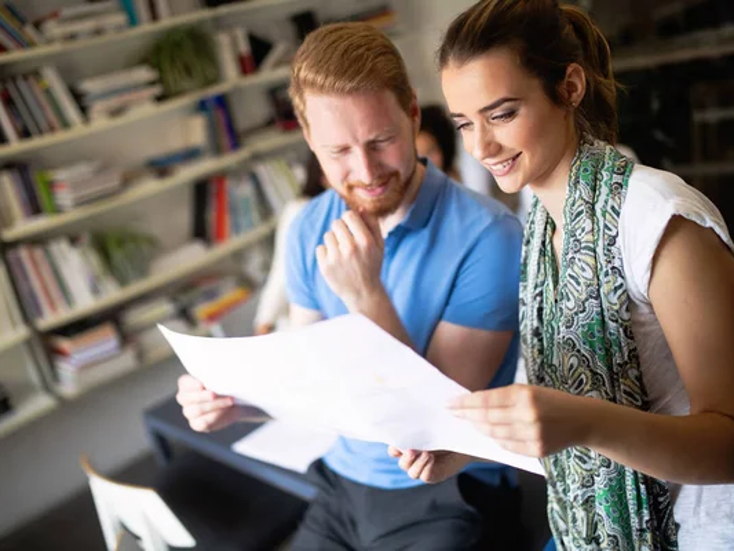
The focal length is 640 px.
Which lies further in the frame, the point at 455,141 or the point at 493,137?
the point at 455,141

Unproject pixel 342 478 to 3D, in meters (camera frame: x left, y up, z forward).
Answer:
(0.05, -0.41, 1.28)

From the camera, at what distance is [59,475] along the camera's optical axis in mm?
2847

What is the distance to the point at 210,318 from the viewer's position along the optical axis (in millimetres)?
3031

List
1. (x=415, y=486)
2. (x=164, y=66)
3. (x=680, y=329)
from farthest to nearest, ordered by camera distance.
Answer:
(x=164, y=66) > (x=415, y=486) > (x=680, y=329)

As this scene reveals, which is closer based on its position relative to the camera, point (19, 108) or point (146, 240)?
point (19, 108)

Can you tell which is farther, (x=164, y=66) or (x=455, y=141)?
(x=164, y=66)

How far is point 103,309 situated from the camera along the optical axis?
2831 millimetres

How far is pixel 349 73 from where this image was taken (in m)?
1.08

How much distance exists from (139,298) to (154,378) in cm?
44

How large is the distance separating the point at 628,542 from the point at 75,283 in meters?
2.35

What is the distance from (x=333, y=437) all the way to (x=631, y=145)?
259 centimetres

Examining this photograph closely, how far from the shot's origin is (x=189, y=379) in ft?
3.71

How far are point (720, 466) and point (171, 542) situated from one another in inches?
42.8

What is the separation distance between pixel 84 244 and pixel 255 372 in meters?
2.03

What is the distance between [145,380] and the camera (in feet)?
10.2

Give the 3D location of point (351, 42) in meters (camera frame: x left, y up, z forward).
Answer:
(0.03, 0.41, 1.12)

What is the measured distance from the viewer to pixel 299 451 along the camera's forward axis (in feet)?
5.04

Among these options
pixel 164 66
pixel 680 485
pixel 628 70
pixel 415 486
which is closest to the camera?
pixel 680 485

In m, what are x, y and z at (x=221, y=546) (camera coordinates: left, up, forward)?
(0.36, -0.67, 1.58)

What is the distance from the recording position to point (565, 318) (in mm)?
849

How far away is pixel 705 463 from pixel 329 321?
0.42 m

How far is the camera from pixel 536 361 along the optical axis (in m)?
0.96
